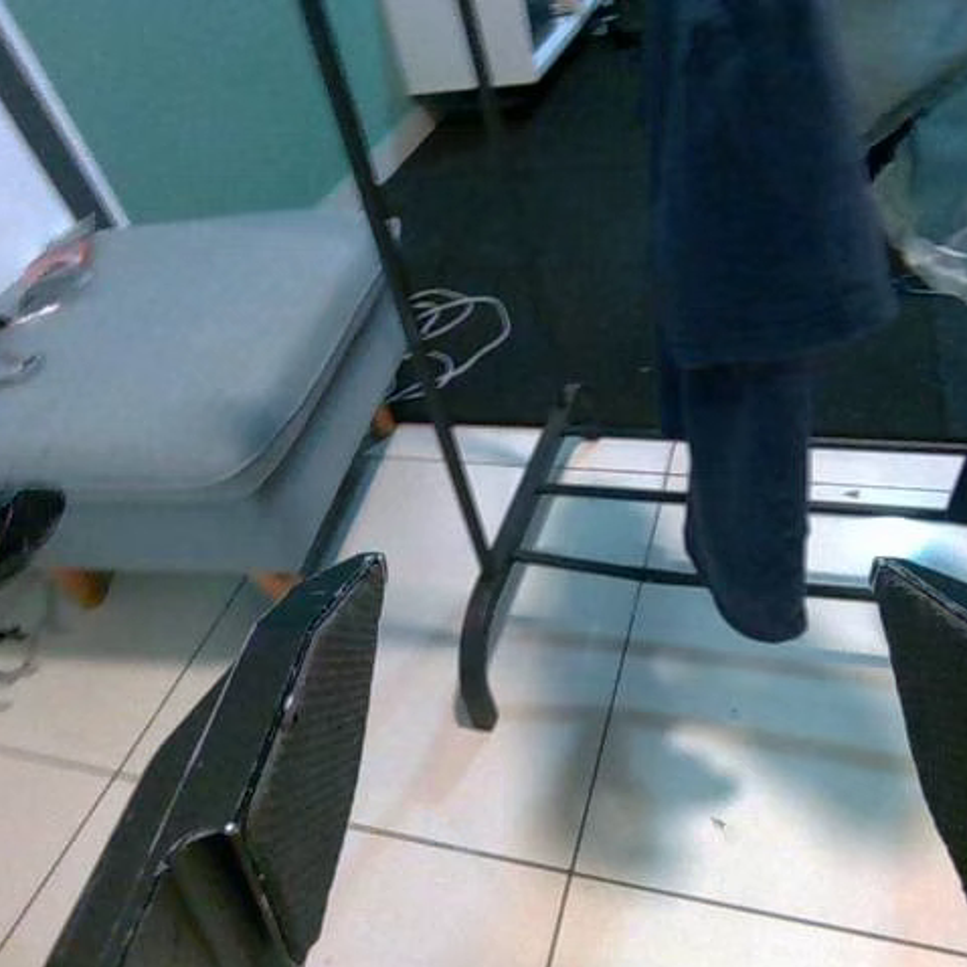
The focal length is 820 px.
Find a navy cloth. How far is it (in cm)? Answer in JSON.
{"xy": [792, 298], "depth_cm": 37.5}
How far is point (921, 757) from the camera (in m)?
0.099
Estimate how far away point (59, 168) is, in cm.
121.2
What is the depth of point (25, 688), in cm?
106.7
